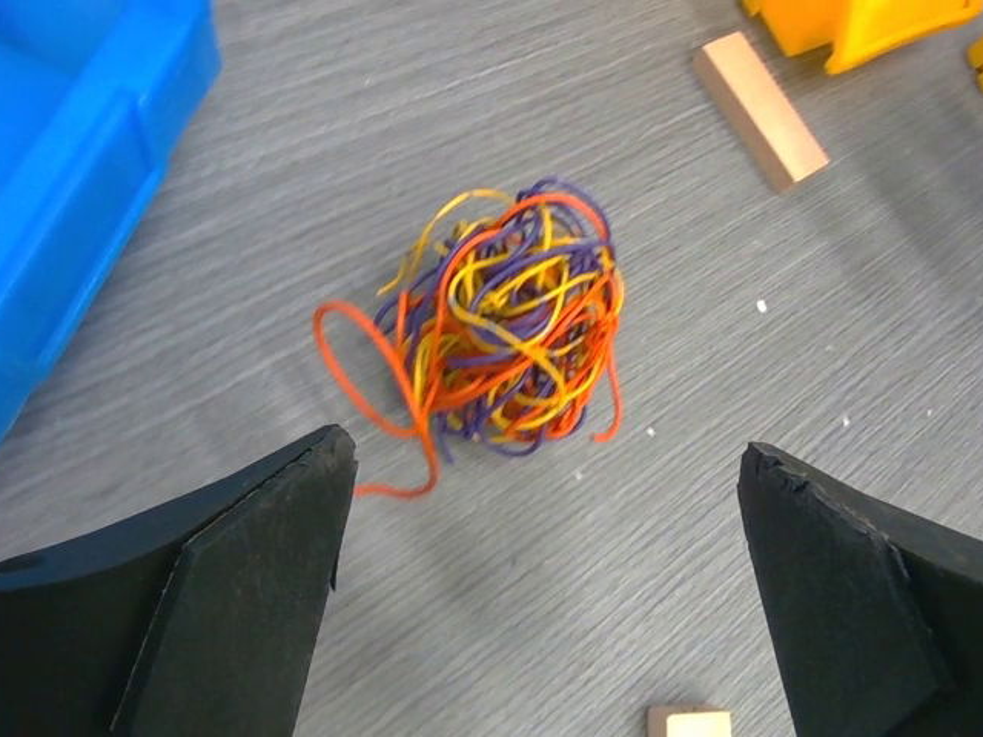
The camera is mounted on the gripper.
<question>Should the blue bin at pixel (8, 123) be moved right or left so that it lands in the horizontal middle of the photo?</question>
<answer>Right</answer>
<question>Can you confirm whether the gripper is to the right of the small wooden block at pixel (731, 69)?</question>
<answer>No</answer>
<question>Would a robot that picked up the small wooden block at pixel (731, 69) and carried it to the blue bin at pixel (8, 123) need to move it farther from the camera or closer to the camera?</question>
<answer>Closer</answer>
